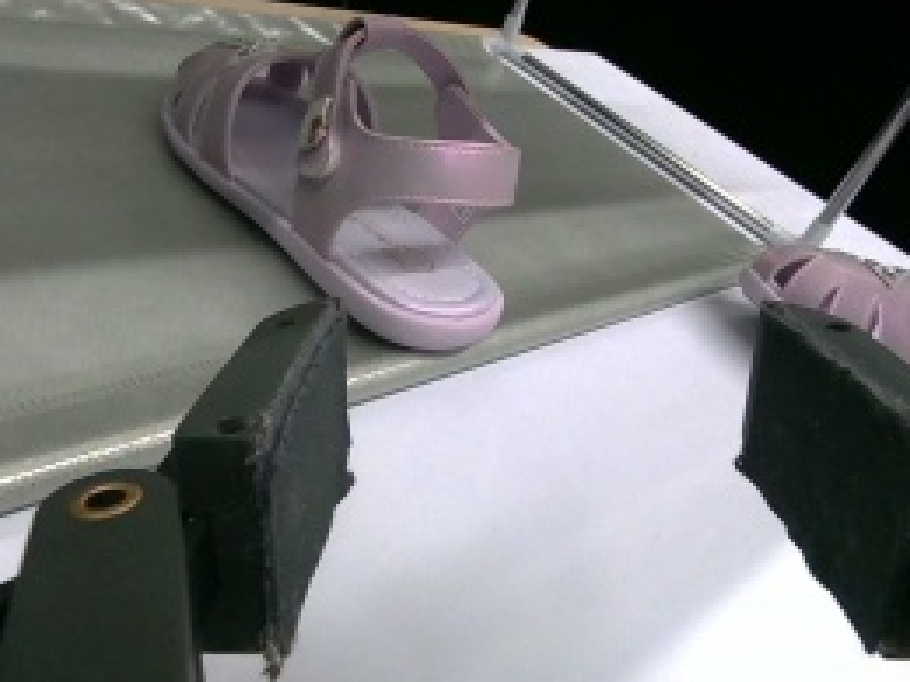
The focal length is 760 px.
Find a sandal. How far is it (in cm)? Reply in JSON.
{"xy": [365, 201], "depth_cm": 21.1}
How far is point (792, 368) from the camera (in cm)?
9.3
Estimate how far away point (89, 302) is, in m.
0.205
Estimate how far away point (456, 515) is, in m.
0.196
